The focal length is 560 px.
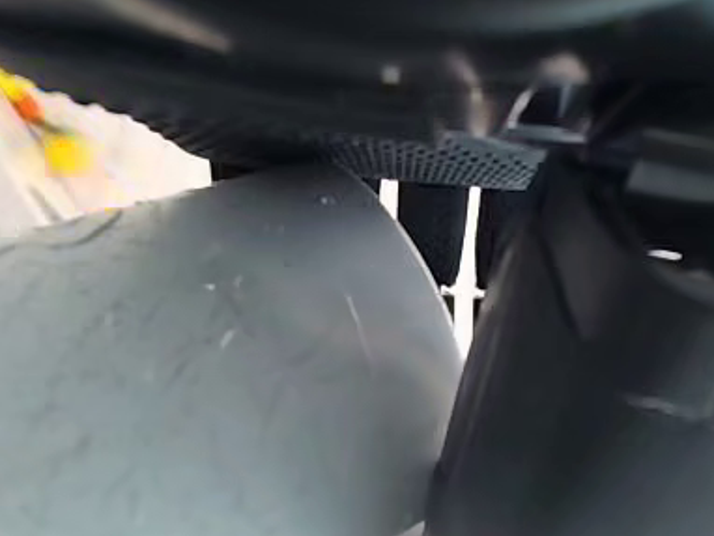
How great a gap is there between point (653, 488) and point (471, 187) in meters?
0.068

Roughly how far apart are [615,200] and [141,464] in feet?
0.206

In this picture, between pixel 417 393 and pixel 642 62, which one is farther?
pixel 417 393

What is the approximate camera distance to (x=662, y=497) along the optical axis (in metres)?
0.051

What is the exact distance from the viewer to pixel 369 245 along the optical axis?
0.087 metres

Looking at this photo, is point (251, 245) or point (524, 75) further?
point (251, 245)

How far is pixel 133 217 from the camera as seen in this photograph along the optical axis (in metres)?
0.087

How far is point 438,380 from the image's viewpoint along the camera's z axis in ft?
0.266

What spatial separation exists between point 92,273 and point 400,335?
0.042 m

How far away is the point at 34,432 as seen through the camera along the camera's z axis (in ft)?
0.236

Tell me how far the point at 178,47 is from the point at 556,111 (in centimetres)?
3.8

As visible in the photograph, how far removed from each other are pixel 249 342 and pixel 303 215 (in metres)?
0.021

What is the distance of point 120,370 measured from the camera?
0.249ft

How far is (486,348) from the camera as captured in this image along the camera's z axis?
6.1cm

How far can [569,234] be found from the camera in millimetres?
52

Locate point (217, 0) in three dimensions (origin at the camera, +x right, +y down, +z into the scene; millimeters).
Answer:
(-11, -22, 50)

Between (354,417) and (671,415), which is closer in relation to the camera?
(671,415)

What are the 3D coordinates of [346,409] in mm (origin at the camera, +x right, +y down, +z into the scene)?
(-1, 20, 78)

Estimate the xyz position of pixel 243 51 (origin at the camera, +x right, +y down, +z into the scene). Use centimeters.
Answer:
(-1.0, -1.9, 5.4)

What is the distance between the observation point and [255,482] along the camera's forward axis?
2.88 inches
